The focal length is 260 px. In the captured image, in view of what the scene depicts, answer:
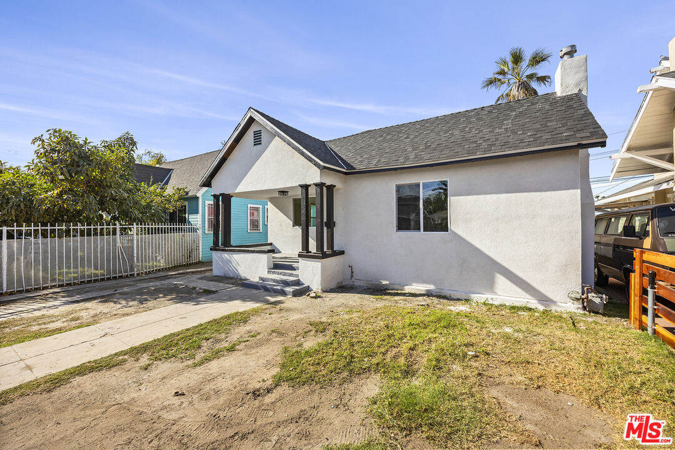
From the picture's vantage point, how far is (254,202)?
17.9 metres

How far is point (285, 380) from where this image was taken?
358 cm

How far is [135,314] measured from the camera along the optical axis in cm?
644

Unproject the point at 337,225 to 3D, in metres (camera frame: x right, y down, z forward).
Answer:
(-0.01, 0.03, 9.70)

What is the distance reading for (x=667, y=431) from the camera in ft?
8.47

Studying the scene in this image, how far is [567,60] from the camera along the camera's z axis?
25.8ft

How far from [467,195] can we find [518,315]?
10.8ft

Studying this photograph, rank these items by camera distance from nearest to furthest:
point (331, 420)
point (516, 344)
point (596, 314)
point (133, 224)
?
point (331, 420) → point (516, 344) → point (596, 314) → point (133, 224)

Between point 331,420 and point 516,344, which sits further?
point 516,344

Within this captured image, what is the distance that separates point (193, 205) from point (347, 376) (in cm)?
1684

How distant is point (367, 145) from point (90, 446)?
10.2 metres

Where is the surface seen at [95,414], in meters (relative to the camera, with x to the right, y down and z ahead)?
(-2.71, 2.13, 2.95)

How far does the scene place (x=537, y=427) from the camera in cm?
270

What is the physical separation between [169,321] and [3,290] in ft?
21.3

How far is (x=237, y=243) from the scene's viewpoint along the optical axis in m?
16.7

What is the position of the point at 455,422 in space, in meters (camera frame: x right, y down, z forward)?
(1.23, 2.05, 2.73)

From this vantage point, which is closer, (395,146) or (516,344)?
(516,344)

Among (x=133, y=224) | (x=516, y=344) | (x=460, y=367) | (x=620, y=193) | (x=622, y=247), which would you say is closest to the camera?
(x=460, y=367)

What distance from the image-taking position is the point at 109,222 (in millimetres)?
11250

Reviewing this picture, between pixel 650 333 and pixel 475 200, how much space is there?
4.15 metres

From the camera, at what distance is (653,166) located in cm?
1223

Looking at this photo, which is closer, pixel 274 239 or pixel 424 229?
pixel 424 229

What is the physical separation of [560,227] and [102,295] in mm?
13048
